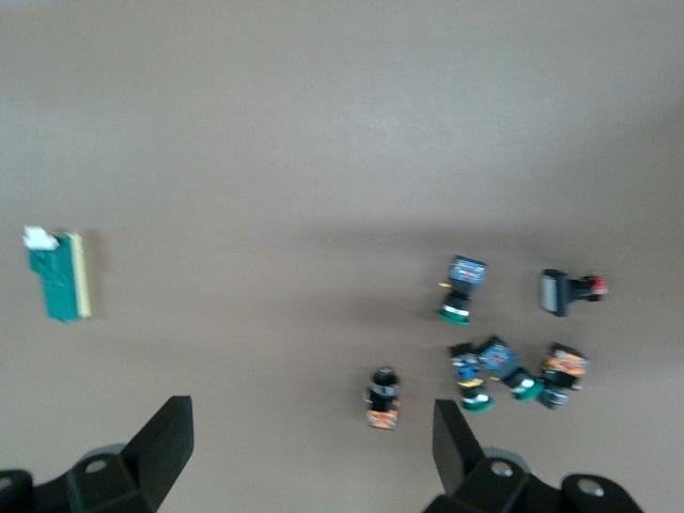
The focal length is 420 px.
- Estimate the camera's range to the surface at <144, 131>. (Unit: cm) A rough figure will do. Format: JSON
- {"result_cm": 54}
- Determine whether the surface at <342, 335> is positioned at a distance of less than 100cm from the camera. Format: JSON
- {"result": true}
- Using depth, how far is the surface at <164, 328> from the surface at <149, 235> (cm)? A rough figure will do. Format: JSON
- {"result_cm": 13}
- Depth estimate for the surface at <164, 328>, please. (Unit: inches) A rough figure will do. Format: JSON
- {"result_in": 23}
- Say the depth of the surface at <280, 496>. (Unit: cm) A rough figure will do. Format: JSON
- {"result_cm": 61}
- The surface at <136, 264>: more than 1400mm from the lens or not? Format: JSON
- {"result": false}
